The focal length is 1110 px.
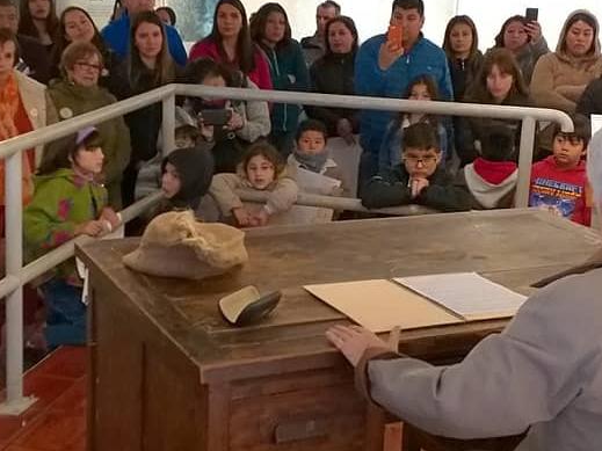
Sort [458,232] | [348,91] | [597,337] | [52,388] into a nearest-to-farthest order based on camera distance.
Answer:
[597,337], [458,232], [52,388], [348,91]

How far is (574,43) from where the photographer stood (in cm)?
534

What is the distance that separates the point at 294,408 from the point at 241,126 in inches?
106

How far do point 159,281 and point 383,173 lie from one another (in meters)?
2.26

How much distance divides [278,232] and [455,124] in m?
2.18

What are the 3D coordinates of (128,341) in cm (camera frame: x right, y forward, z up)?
(-36, 231, -24)

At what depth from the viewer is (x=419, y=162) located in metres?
4.16

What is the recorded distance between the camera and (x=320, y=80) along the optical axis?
5762mm

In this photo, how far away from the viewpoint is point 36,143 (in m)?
3.19

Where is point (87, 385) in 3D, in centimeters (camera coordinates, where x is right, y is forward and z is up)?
(-49, 257, -37)

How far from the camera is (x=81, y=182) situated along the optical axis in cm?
385

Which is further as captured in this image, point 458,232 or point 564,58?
point 564,58

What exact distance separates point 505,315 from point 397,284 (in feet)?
0.87

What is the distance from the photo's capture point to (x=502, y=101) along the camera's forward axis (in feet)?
15.6

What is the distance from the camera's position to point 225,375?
191cm

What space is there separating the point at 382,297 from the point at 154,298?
0.46 m

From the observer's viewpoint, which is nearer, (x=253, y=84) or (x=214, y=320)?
(x=214, y=320)

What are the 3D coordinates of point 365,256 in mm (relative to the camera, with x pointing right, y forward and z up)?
(151, 2606, -73)

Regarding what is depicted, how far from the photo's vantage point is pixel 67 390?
11.5ft

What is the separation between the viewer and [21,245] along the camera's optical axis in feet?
10.7

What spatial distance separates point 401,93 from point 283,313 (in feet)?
9.87

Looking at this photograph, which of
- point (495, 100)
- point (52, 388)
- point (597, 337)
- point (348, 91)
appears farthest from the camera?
point (348, 91)
